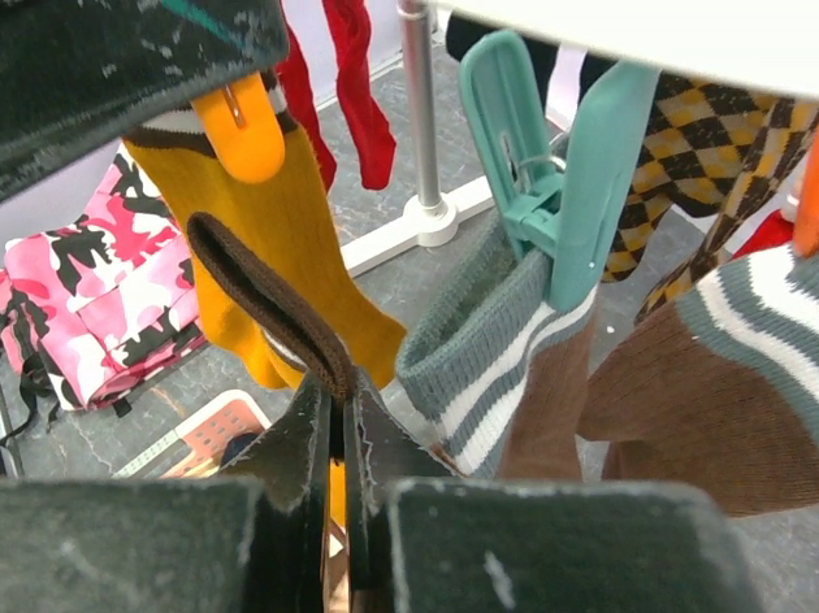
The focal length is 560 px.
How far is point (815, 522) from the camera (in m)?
0.421
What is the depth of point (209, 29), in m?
0.096
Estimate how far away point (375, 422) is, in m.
0.102
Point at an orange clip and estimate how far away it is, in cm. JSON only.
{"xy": [235, 111], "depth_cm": 11.4}
